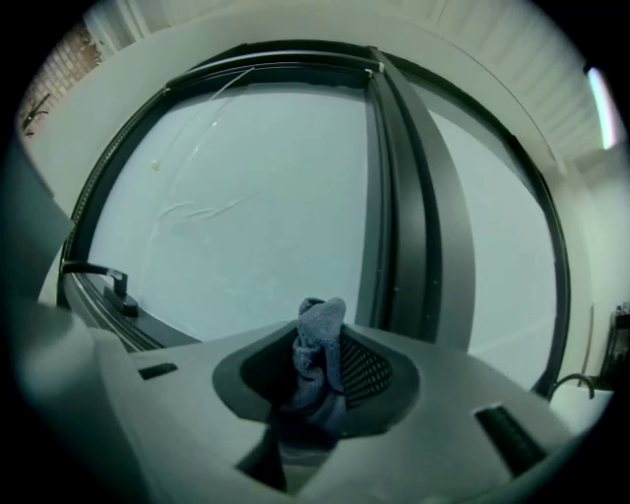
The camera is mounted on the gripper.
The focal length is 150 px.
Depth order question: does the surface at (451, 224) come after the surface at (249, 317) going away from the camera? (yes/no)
no

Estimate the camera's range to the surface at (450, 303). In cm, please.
~10.0 cm

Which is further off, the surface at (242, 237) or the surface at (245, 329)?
the surface at (242, 237)

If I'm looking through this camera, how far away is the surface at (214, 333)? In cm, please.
~16.9 cm

